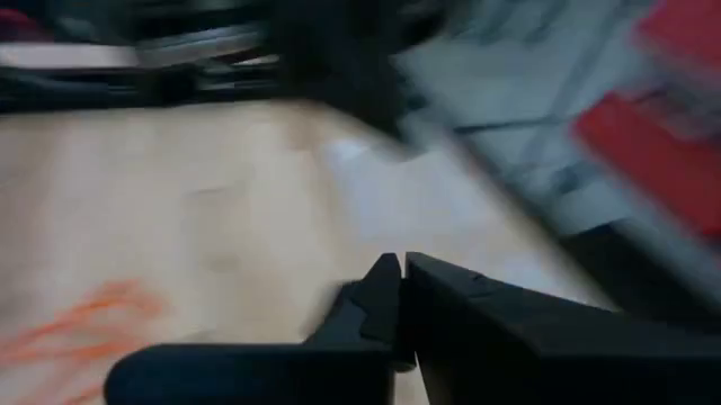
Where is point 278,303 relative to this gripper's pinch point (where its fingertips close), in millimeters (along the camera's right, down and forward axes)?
(-79, 62, 190)

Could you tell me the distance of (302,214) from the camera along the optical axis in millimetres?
374

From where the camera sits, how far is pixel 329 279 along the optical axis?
32.4 cm

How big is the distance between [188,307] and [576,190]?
1.821 meters

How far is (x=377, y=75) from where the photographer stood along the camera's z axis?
0.162 metres

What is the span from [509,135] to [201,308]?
6.678 ft

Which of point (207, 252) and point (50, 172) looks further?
point (50, 172)

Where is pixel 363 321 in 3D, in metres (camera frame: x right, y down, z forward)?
(0.000, 0.021, 0.066)

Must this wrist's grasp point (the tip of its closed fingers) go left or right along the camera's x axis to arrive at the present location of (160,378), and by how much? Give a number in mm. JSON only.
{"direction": "left", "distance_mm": 31}

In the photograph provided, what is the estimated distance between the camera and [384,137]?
0.549 feet

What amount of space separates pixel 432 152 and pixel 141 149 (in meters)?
0.354

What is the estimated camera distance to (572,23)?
3.527m

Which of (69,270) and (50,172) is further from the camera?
(50,172)

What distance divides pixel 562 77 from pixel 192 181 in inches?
125.06

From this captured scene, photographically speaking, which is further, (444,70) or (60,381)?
(444,70)

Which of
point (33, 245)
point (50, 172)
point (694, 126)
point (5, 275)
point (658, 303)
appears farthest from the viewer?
point (694, 126)

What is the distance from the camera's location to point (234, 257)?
1.063ft

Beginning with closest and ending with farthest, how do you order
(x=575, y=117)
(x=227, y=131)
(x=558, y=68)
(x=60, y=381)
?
(x=60, y=381)
(x=227, y=131)
(x=575, y=117)
(x=558, y=68)

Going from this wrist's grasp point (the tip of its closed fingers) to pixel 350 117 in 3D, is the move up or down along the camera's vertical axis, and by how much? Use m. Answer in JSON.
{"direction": "up", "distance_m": 0.060}

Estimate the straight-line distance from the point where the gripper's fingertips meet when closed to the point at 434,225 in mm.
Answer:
293

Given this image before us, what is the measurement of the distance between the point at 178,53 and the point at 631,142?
1.332 m

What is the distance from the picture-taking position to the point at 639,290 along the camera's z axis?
576 mm

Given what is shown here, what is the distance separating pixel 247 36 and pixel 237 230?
224 millimetres

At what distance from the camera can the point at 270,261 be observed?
32.7 centimetres

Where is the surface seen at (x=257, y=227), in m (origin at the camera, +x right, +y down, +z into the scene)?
(-0.102, 0.022, 0.352)

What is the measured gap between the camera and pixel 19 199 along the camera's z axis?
0.329m

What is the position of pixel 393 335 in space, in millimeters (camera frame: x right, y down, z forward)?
(5, 23, 63)
